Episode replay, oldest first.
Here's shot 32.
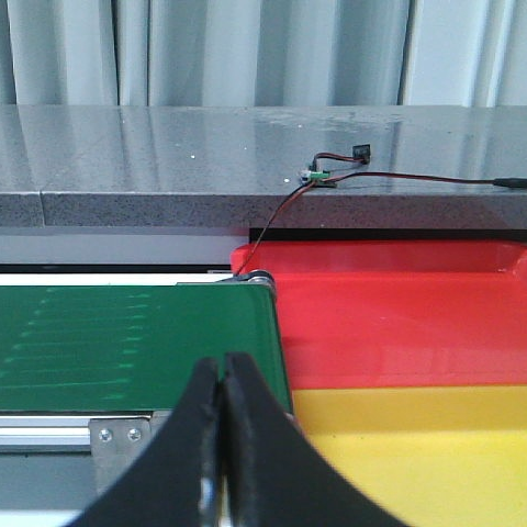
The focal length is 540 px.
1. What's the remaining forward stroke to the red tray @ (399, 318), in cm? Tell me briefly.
35.4 cm.
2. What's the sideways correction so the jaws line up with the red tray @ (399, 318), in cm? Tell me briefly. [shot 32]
16.2 cm to the right or so.
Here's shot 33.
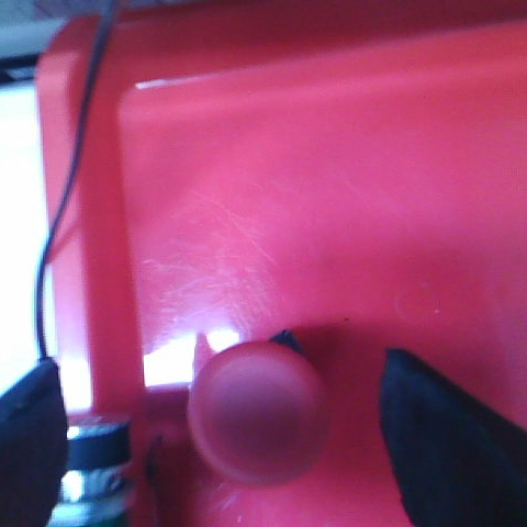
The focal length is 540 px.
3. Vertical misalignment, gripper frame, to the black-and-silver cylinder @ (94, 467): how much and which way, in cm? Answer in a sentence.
I'd say 3.8 cm down.
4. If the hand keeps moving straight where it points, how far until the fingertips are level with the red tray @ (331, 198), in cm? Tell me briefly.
Still 11.7 cm.
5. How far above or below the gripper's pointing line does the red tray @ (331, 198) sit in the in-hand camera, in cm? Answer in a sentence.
Shift 1.3 cm up to line up.
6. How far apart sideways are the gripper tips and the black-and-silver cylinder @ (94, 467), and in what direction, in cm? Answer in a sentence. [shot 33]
It comes to 3.7 cm to the left.
